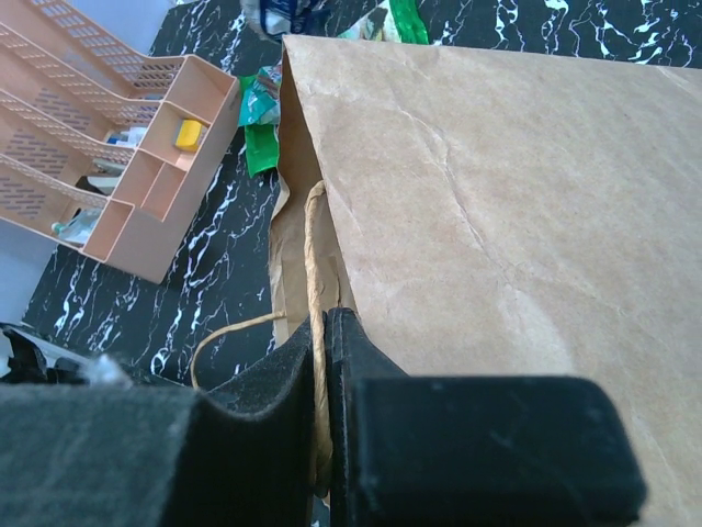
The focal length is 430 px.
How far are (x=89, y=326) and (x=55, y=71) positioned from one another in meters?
0.405

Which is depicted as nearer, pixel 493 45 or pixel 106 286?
pixel 493 45

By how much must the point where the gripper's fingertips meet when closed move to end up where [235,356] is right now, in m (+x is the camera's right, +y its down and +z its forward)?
(-0.129, 0.088, 0.359)

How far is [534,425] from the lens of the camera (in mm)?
32

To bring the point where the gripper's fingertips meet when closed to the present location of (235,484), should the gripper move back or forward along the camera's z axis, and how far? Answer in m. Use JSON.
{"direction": "back", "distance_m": 0.114}

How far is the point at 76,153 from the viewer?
0.750 metres

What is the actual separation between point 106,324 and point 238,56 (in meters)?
0.486

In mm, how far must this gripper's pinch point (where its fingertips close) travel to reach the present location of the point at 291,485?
89

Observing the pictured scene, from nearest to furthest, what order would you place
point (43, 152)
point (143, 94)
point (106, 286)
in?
1. point (106, 286)
2. point (43, 152)
3. point (143, 94)

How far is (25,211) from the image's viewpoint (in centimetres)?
72.2

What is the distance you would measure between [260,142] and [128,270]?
249 millimetres

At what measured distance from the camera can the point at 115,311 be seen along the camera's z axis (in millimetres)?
637

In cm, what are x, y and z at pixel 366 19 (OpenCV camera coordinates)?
(2.1, -34.1, 58.9)

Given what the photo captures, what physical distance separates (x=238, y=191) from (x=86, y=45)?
0.410m

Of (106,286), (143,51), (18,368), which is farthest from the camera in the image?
(143,51)

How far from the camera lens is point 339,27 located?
0.640m

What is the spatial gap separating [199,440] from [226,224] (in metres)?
0.591

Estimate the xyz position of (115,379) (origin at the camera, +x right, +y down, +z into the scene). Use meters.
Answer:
(-0.315, 0.149, 0.571)

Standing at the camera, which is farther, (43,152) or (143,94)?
(143,94)

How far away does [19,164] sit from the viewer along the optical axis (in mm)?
604

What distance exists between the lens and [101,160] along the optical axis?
0.733 meters

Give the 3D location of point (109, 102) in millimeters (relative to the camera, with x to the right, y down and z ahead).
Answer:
(-402, -273, 708)

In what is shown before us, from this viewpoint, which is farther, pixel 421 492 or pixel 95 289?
pixel 95 289

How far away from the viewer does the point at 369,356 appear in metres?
0.097

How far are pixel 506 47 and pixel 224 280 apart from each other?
1.451 ft

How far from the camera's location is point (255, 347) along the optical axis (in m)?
0.501

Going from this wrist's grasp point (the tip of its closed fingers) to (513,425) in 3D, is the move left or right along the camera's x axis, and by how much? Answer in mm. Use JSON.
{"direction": "right", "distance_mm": 20}
